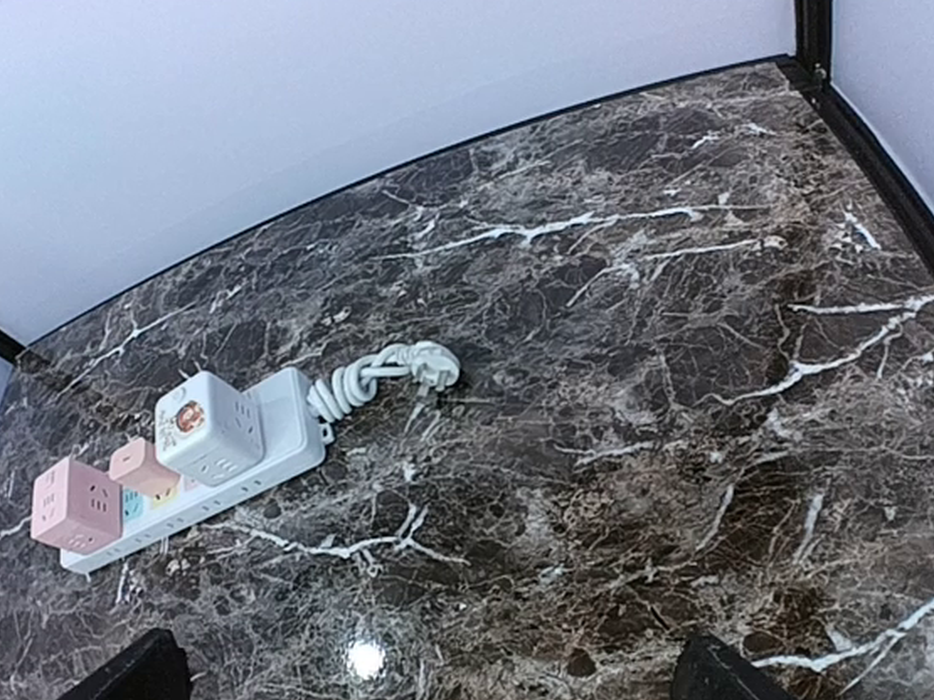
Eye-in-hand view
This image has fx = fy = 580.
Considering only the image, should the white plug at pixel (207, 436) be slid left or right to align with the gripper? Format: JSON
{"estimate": "right"}
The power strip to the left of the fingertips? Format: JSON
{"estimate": true}
